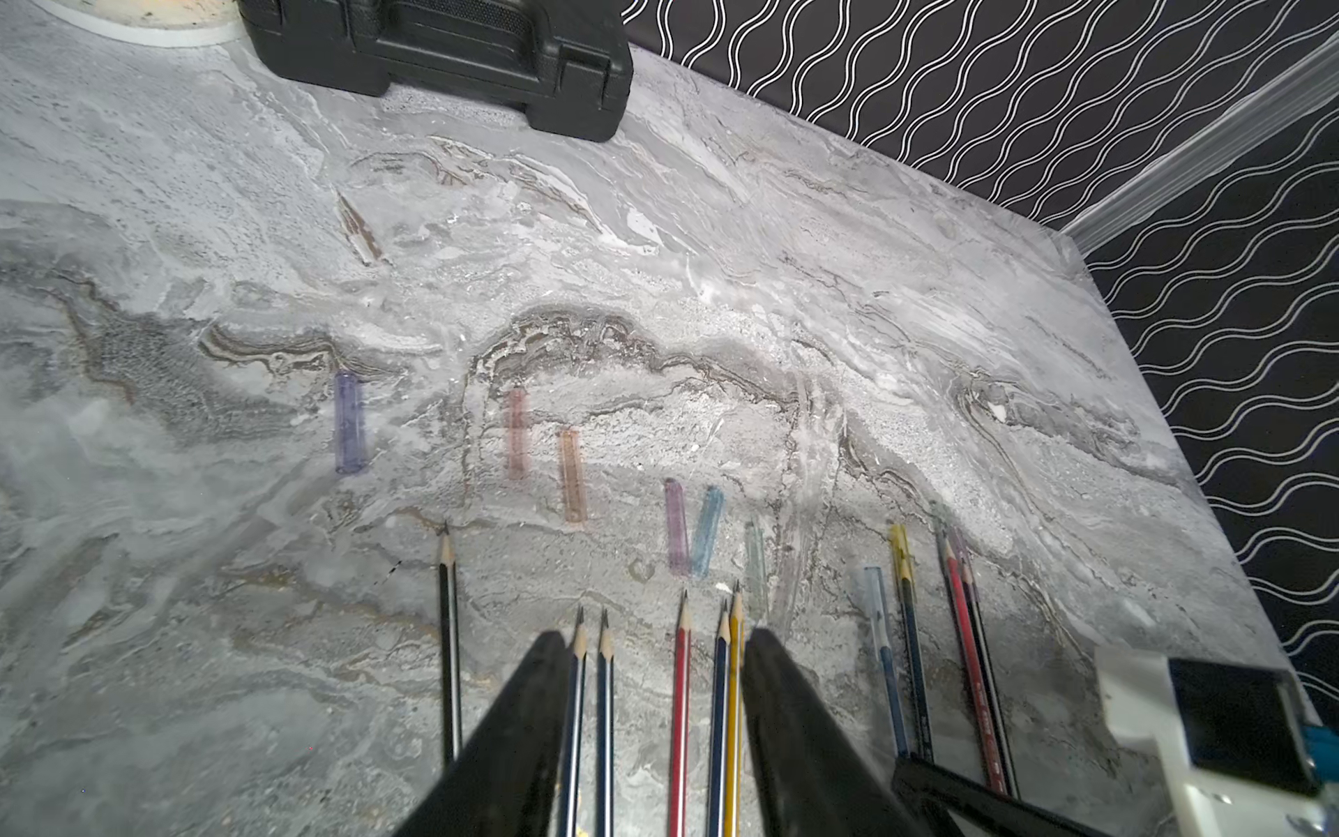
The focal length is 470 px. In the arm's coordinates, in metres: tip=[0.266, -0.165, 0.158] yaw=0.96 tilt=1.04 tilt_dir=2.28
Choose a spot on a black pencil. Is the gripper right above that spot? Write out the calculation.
Black pencil: pixel (448, 617)
Going straight down, the gripper lands at: (535, 672)
Gap right in the image ≈ -0.039 m
Gap up in the image ≈ 0.019 m
Image right, in the arm's axes = (cos(yaw), sin(yaw)) = (cos(0.96), sin(0.96)) = (0.574, 0.819)
Image up, in the arm's axes = (-sin(yaw), cos(yaw)) = (-0.819, 0.574)
Move = gap right * image right + gap up * image up = -0.039 * (0.574, 0.819) + 0.019 * (-0.819, 0.574) = (-0.038, -0.021) m
New position = tip + move = (0.266, -0.165) + (-0.038, -0.021) = (0.228, -0.186) m
Length of the move = sqrt((-0.038)^2 + (-0.021)^2) = 0.043 m
Lined up (within 0.02 m)? 0.043 >= 0.02, so no
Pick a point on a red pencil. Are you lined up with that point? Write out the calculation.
Red pencil: pixel (681, 751)
Going straight down, the gripper lands at: (535, 672)
Gap right in the image ≈ 0.069 m
Gap up in the image ≈ -0.029 m
Image right, in the arm's axes = (cos(yaw), sin(yaw)) = (cos(0.96), sin(0.96)) = (0.574, 0.819)
Image up, in the arm's axes = (-sin(yaw), cos(yaw)) = (-0.819, 0.574)
Move = gap right * image right + gap up * image up = 0.069 * (0.574, 0.819) + (-0.029) * (-0.819, 0.574) = (0.063, 0.040) m
New position = tip + move = (0.266, -0.165) + (0.063, 0.040) = (0.329, -0.125) m
Length of the move = sqrt(0.063^2 + 0.040^2) = 0.075 m
Lined up (within 0.02 m)? 0.075 >= 0.02, so no
